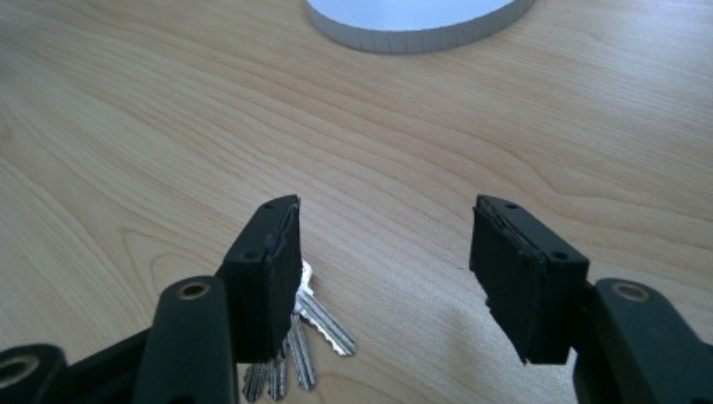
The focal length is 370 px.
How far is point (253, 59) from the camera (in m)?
0.247
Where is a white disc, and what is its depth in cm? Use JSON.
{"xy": [375, 26], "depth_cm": 22.0}
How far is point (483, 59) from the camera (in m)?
0.211
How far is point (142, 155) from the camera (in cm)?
21.6
